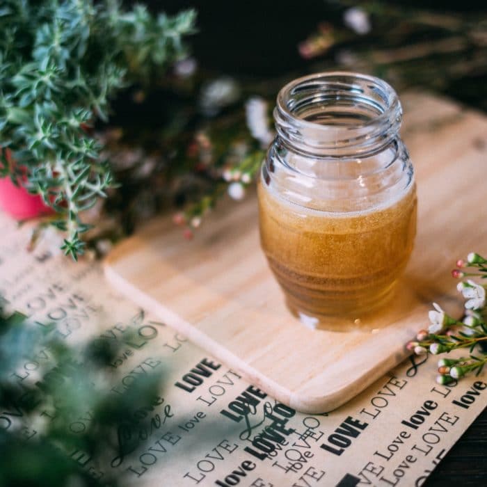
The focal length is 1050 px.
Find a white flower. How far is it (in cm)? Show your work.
Pixel: (259, 120)
Endpoints: (252, 98), (266, 146)
Span in pixels = √((266 − 252)² + (146 − 98)²) = 50 px
True span ≈ 2.2 cm
Distance = focal length × true span ÷ span in pixels = 1050 × 2.2 ÷ 50 = 46.2 cm
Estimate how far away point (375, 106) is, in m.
0.407
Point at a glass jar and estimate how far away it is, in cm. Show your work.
Pixel: (337, 195)
Endpoints: (335, 316), (339, 72)
Span in pixels = √((339 − 335)² + (316 − 72)²) = 244 px
True span ≈ 9.2 cm
Distance = focal length × true span ÷ span in pixels = 1050 × 9.2 ÷ 244 = 39.6 cm
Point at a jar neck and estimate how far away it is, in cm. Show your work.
Pixel: (338, 115)
Endpoints: (274, 116), (401, 115)
Span in pixels = √((401 − 274)² + (116 − 115)²) = 127 px
True span ≈ 4.8 cm
Distance = focal length × true span ÷ span in pixels = 1050 × 4.8 ÷ 127 = 39.7 cm
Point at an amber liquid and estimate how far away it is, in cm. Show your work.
Pixel: (336, 254)
Endpoints: (264, 250), (408, 255)
Span in pixels = √((408 − 264)² + (255 − 250)²) = 144 px
True span ≈ 5.5 cm
Distance = focal length × true span ÷ span in pixels = 1050 × 5.5 ÷ 144 = 40.1 cm
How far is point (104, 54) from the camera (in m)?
0.450
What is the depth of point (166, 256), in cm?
46.7
